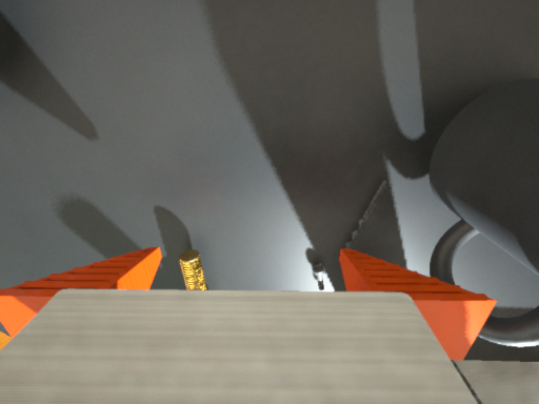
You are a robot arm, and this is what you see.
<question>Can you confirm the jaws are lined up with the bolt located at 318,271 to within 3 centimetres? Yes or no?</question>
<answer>no</answer>
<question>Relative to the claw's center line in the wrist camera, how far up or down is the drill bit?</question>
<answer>0.8 centimetres up</answer>
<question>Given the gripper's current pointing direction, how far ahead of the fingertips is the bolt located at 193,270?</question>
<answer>around 1.3 centimetres</answer>
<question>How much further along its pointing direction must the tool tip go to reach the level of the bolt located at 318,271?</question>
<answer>around 2.3 centimetres</answer>
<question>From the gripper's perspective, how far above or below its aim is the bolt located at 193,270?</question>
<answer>2.3 centimetres down</answer>
